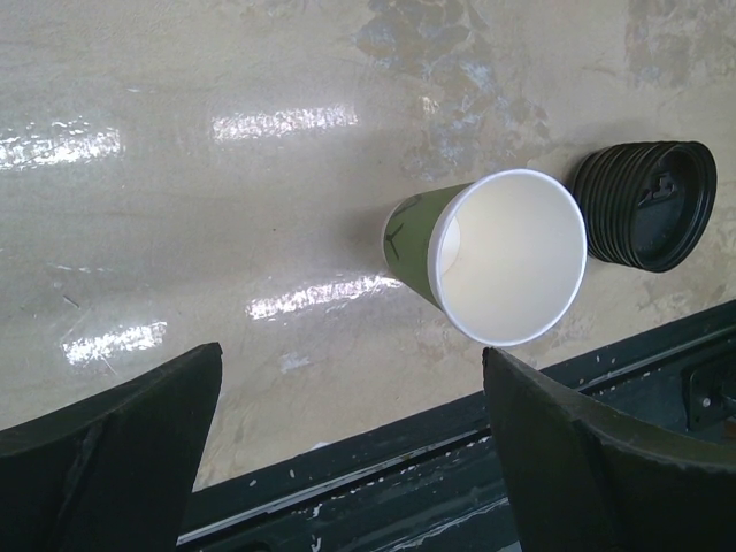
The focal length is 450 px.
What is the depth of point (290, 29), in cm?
26.7
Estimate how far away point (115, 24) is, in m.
0.237
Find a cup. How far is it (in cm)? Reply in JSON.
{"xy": [491, 250], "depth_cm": 29.1}
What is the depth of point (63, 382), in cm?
25.8
